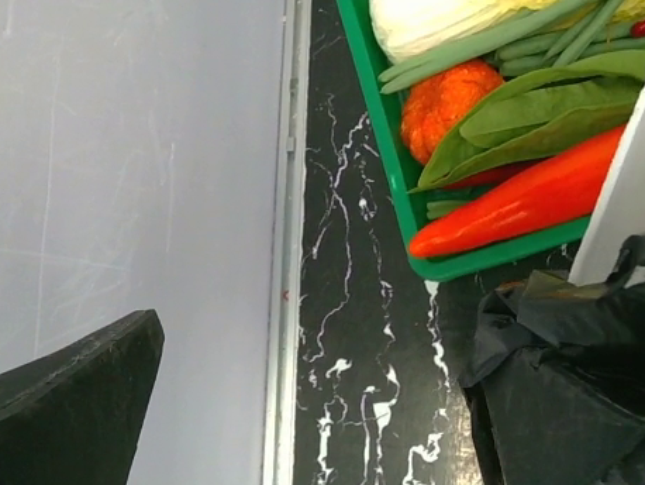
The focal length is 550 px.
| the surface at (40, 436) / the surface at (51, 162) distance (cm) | 23.8 |
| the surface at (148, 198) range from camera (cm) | 36.0 |
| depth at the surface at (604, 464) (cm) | 8.1 |
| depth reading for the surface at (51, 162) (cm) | 29.0 |
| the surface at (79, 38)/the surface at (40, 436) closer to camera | surface at (40, 436) |
